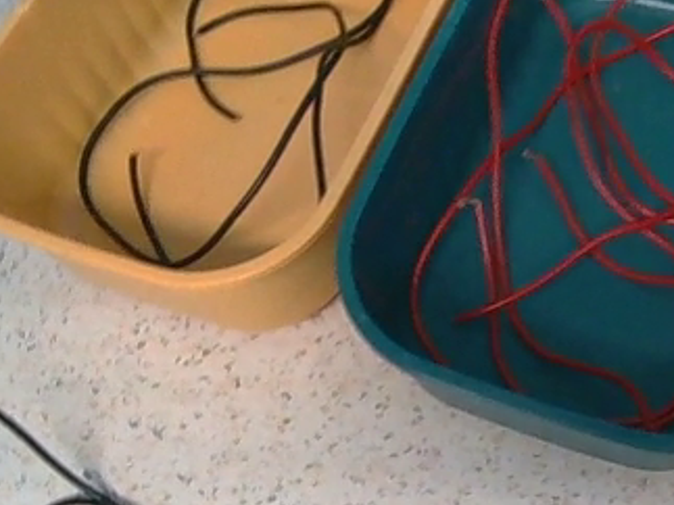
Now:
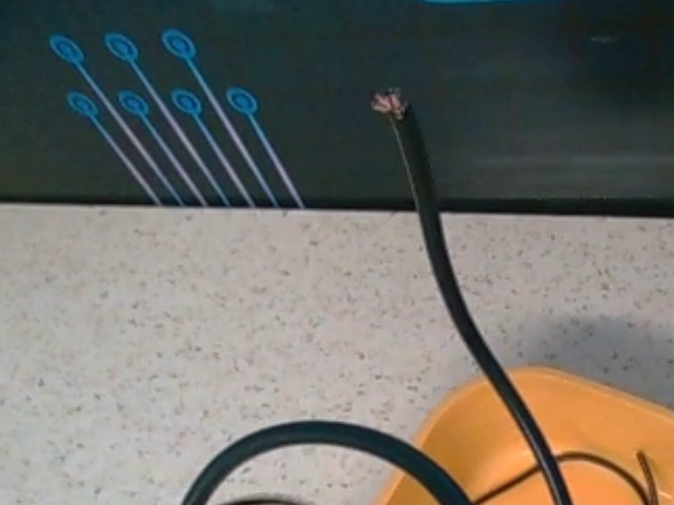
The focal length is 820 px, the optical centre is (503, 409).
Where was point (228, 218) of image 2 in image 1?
out of view
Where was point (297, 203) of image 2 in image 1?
out of view
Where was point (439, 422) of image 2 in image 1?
out of view
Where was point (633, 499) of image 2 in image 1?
out of view
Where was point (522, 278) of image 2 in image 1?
out of view
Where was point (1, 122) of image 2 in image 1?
out of view
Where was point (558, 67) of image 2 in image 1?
out of view
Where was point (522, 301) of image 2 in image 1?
out of view
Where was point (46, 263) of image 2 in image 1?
out of view
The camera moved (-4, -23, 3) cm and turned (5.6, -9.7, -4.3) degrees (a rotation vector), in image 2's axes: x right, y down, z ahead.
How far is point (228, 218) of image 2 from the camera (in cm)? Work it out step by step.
Match in image 1: out of view, so can't triangulate
Depth by eye ~ 54.3 cm
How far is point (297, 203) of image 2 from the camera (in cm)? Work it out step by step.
Match in image 1: out of view, so can't triangulate
Depth by eye ~ 53.5 cm
